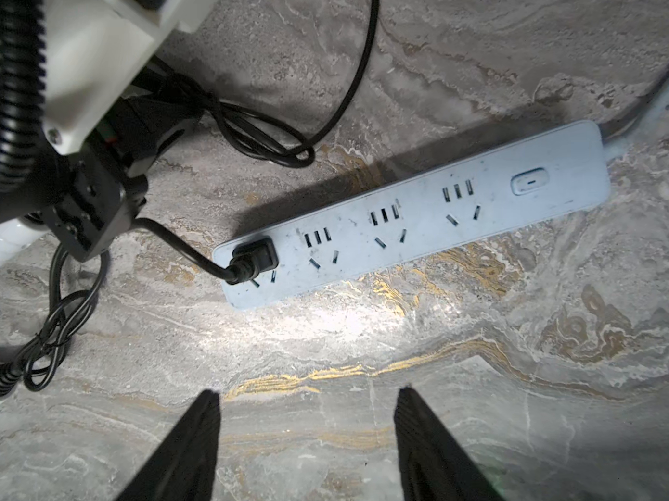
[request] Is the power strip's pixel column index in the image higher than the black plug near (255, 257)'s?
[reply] Yes.
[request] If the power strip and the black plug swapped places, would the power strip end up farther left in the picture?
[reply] Yes.
